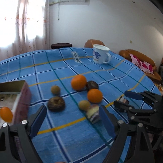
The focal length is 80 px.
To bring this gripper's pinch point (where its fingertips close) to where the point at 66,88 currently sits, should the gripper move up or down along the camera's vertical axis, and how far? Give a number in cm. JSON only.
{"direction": "up", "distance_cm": 2.2}

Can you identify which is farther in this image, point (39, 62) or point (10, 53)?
point (10, 53)

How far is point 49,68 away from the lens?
31.3cm

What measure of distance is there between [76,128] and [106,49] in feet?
1.258

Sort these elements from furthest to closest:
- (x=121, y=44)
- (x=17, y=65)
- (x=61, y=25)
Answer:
(x=121, y=44) > (x=61, y=25) > (x=17, y=65)

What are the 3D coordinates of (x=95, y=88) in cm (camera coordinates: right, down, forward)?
(3.9, 1.9, 21.4)

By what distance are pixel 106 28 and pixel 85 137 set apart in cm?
270.1

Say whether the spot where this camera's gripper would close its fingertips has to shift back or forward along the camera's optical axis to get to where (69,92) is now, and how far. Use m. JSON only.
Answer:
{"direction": "forward", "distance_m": 0.085}

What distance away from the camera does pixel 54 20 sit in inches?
69.17

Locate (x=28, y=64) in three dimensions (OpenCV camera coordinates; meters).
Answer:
(-0.256, -0.088, 0.308)

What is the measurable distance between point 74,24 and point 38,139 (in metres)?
2.605

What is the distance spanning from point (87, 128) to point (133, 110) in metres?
0.100

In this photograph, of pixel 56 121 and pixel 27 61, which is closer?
pixel 56 121

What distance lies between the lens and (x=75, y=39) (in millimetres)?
2174

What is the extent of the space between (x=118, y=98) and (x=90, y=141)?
147mm

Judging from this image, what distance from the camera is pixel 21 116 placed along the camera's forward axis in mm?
101

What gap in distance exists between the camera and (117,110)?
17.5cm

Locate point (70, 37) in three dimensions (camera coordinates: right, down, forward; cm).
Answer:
(-30.9, -138.6, 214.0)

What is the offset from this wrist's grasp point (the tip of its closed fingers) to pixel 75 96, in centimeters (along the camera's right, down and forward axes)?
(-0.1, -0.2, 7.4)

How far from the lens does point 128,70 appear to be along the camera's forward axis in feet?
1.140

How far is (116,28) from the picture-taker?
1909 millimetres

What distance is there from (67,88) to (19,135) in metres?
0.187

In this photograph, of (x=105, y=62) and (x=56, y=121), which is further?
(x=105, y=62)

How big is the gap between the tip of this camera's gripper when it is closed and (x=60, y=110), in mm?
50

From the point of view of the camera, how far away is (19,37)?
80.7cm

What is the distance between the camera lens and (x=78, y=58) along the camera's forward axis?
0.424m

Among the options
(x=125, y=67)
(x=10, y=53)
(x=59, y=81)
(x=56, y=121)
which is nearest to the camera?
(x=56, y=121)
